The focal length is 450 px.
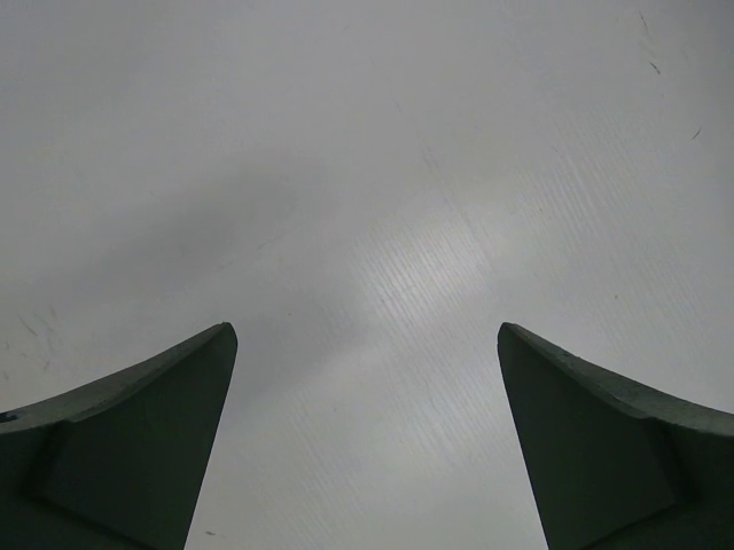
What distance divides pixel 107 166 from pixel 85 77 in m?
0.067

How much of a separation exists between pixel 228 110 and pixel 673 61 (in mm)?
381

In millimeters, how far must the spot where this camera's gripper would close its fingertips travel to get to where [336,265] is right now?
210

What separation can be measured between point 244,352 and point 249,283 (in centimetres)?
5.3

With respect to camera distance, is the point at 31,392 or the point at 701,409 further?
the point at 31,392

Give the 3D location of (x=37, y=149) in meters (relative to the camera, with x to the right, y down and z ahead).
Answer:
(-0.245, -0.098, 0.328)

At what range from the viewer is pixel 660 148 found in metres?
0.387

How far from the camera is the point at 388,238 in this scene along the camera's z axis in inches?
14.18

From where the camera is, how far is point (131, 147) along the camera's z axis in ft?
1.100

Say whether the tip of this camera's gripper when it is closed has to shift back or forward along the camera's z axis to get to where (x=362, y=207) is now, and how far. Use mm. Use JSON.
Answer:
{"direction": "forward", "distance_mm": 208}

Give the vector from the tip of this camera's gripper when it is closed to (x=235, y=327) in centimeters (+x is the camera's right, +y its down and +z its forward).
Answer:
(-10.2, 1.8, 19.8)

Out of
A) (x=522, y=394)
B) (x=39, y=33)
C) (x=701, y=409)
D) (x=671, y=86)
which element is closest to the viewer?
(x=701, y=409)

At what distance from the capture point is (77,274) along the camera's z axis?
333 mm

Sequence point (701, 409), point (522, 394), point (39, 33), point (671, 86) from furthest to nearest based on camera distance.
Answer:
1. point (671, 86)
2. point (39, 33)
3. point (522, 394)
4. point (701, 409)

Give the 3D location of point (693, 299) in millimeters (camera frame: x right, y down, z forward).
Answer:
(287, 15, 394)

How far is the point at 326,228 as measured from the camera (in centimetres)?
35.4

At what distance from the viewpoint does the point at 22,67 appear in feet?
1.065

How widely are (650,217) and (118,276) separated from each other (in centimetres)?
44.0

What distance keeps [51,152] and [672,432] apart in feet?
1.320

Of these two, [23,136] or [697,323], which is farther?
[697,323]

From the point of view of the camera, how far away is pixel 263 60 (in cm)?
34.5

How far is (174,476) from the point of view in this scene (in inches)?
4.16

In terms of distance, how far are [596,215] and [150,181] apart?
1.189 feet

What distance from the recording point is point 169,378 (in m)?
0.103

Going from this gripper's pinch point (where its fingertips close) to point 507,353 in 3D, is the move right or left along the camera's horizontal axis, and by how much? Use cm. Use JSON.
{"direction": "right", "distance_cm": 4.5}

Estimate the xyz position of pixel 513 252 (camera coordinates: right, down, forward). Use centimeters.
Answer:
(11.9, -2.5, 37.3)
